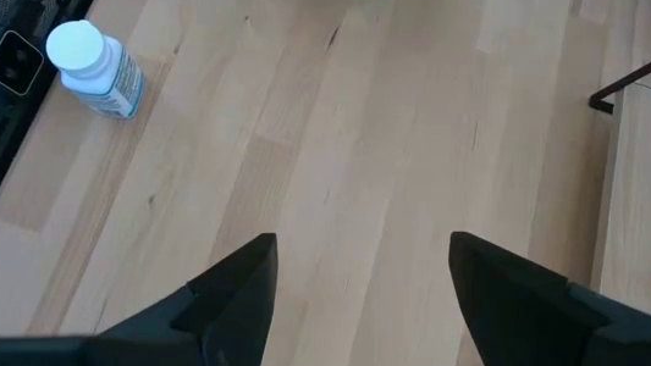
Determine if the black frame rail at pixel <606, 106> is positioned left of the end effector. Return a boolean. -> False
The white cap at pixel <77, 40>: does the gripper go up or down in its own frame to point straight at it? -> Up.
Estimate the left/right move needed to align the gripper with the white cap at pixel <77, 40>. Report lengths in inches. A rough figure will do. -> Left: 8 inches.
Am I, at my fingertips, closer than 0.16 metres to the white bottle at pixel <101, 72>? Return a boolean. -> False
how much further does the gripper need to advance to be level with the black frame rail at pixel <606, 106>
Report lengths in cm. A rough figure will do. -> 32 centimetres.
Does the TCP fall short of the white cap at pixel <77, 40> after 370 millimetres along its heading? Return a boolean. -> False
